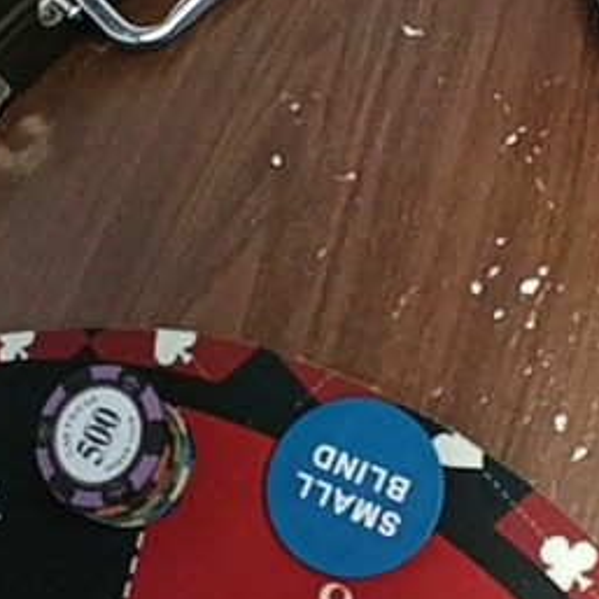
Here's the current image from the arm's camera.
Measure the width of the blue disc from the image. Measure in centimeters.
4.8
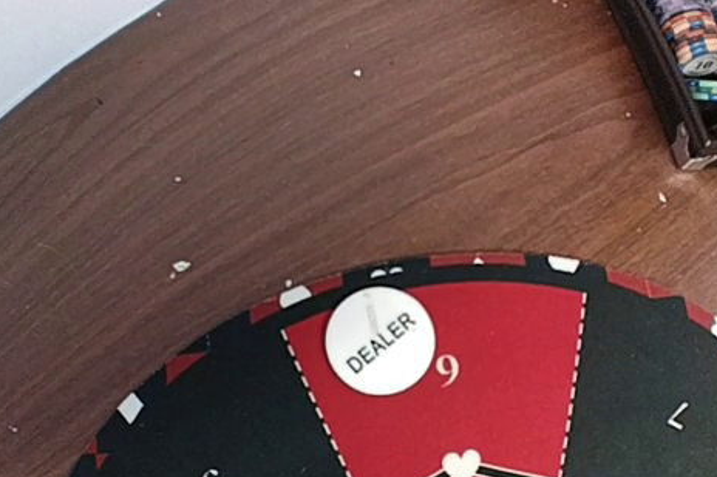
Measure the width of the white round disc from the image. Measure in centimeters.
4.8
